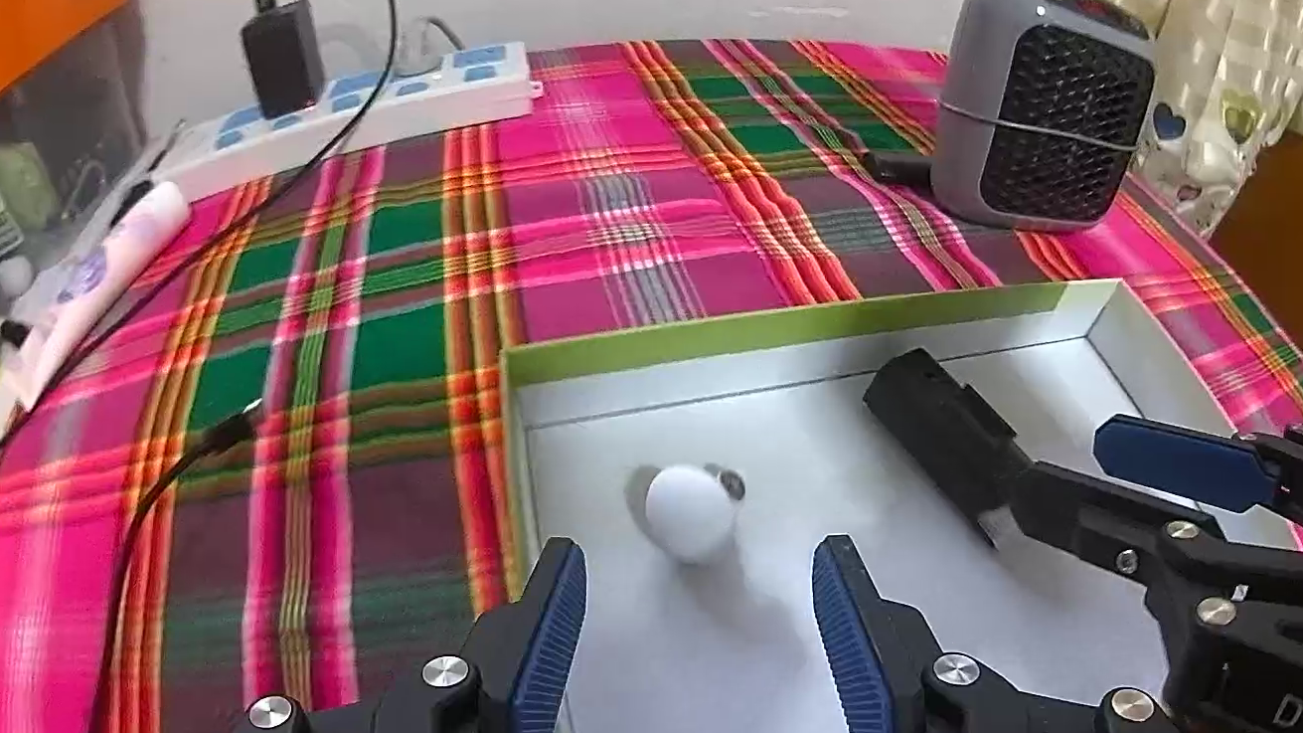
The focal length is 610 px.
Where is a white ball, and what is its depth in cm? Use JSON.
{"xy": [689, 512], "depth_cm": 15.0}
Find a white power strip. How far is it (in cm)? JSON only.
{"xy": [474, 86], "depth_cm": 29.9}
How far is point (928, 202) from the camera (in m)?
0.289
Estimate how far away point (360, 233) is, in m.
0.245
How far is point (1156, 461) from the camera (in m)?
0.137
